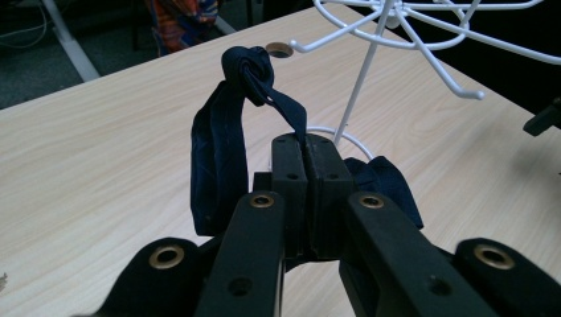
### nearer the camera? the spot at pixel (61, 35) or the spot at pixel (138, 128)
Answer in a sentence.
Pretty sure it's the spot at pixel (138, 128).

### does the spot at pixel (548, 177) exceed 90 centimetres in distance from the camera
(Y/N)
N.

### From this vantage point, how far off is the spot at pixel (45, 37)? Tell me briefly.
About 140.3 centimetres.

